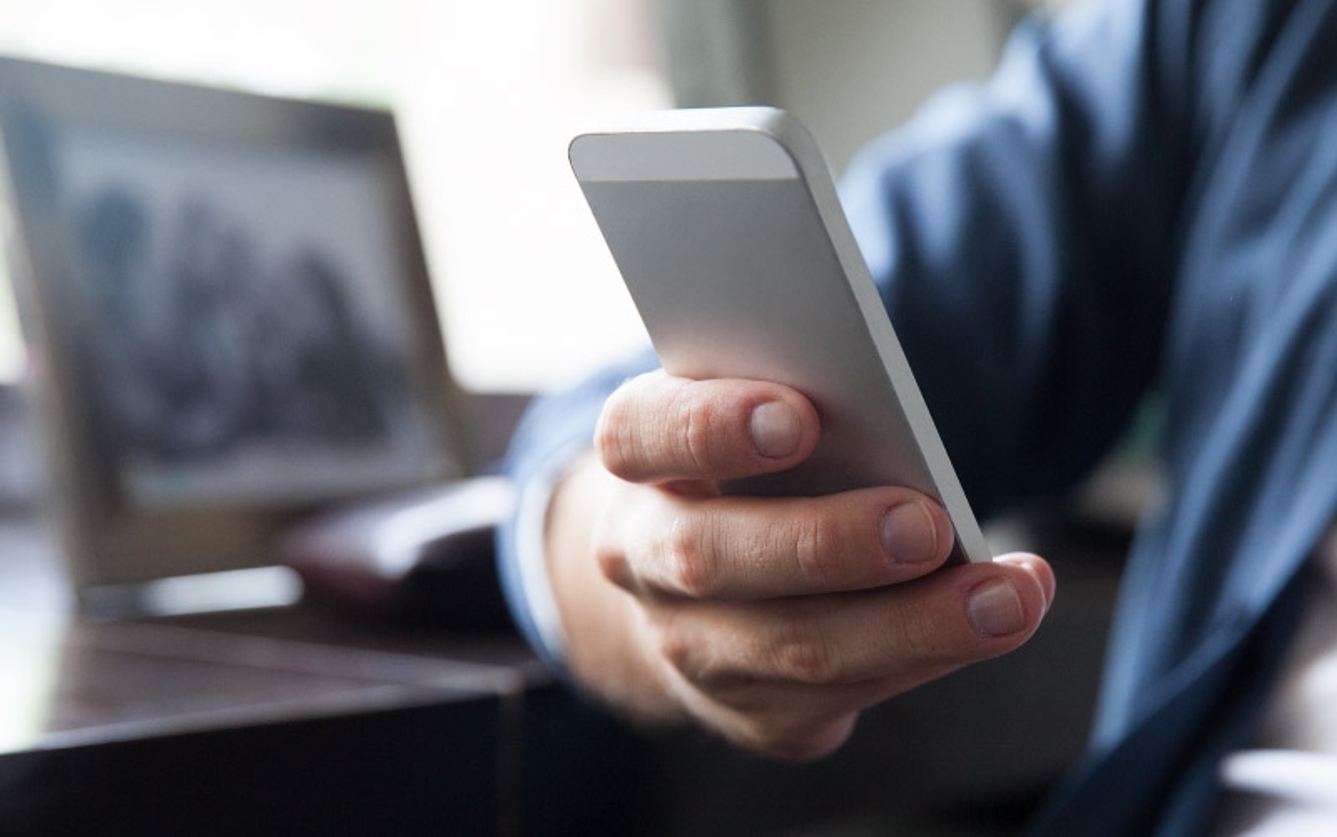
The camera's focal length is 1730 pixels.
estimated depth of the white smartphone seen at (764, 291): 33.7 cm
